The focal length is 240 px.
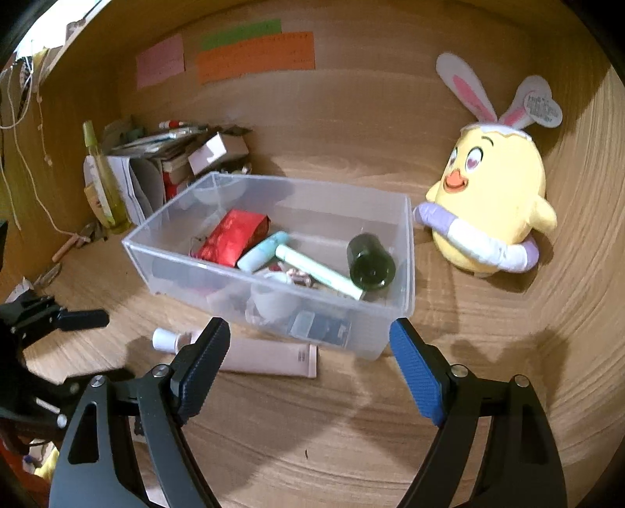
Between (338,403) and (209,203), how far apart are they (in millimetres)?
289

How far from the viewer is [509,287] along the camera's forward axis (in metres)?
0.231

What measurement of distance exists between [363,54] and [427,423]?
1.365 feet

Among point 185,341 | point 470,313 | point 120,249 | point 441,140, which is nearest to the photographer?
point 185,341

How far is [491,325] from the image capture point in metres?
0.195

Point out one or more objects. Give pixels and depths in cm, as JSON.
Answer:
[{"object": "pale mint tube", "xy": [316, 271], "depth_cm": 24.0}, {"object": "dark green bottle", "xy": [371, 262], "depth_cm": 20.2}, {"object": "red pouch", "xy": [231, 242], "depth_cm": 27.5}]

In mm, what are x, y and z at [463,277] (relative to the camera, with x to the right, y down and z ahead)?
(189, 22, 251)

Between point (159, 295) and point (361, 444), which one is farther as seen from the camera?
point (159, 295)

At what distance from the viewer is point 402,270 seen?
0.601 ft

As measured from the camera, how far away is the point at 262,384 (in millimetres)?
171

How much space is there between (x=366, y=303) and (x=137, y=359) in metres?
0.218

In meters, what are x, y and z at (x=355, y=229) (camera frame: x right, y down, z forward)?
(0.057, -0.036, 0.293)

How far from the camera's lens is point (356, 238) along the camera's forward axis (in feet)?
0.798

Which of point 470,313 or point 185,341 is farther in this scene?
point 470,313

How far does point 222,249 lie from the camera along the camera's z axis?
271 mm

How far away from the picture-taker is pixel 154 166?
0.999 ft

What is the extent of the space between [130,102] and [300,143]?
0.431 meters

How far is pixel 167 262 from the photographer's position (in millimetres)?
182
